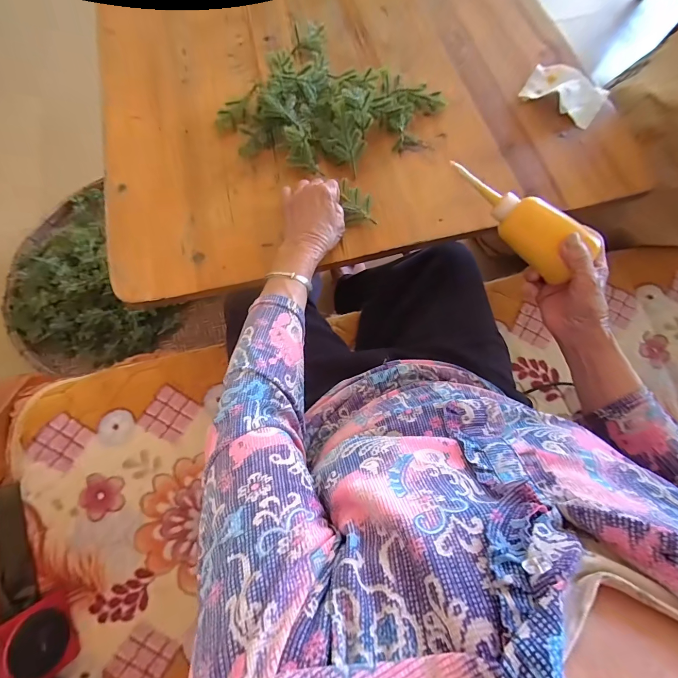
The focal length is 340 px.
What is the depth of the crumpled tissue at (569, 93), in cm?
53.4
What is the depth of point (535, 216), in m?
0.364
